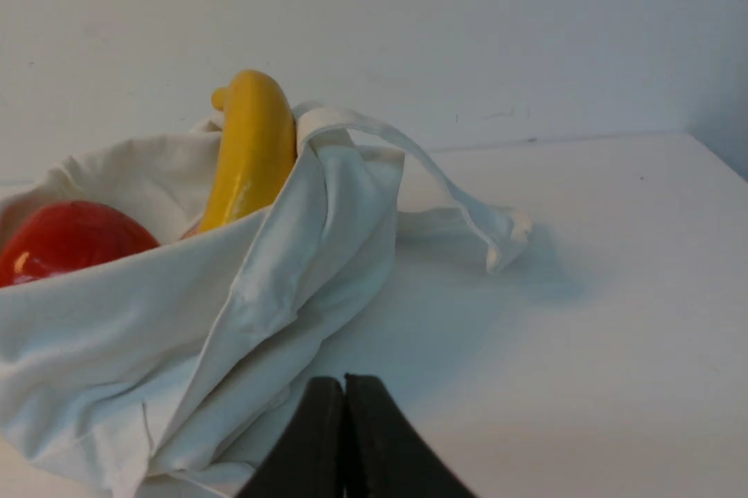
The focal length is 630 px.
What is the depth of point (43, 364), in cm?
24.1
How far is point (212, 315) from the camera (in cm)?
26.4
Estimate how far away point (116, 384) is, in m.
0.26
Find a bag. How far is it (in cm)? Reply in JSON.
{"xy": [127, 358], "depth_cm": 25.3}
